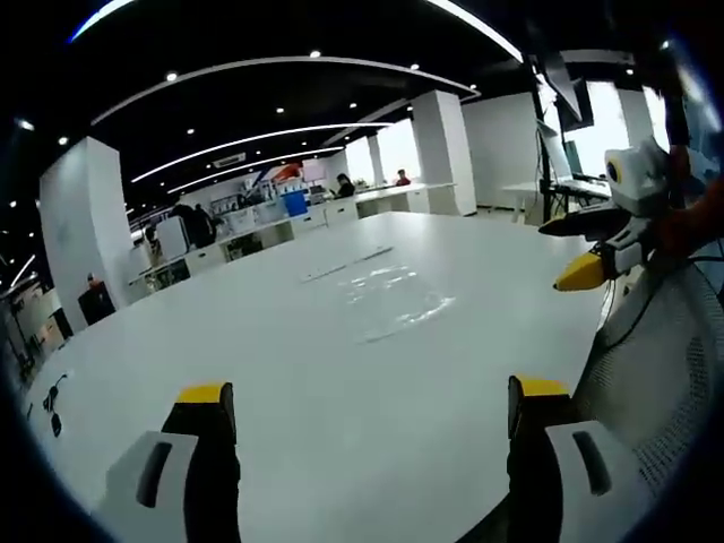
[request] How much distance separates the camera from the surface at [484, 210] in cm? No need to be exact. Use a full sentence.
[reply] The estimated depth of the surface at [484, 210] from the camera is 449 centimetres.
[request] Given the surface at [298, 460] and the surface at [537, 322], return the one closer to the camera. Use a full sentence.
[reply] Comparing the surface at [298, 460] and the surface at [537, 322], the smaller distance from the camera belongs to the surface at [298, 460].
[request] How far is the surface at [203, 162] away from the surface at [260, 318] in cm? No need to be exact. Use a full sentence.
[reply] Between the surface at [203, 162] and the surface at [260, 318], the distance is 656 centimetres.
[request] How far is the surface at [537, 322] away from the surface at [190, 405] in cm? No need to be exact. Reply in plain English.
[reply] Straight-line distance, the surface at [537, 322] to the surface at [190, 405]: 38 centimetres.
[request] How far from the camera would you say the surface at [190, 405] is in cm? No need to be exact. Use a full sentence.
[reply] Along the camera's viewing axis, the surface at [190, 405] is 6 centimetres out.
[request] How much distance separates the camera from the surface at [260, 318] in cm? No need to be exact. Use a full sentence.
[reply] The depth at the surface at [260, 318] is 45 centimetres.
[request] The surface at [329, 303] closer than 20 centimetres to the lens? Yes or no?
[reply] no
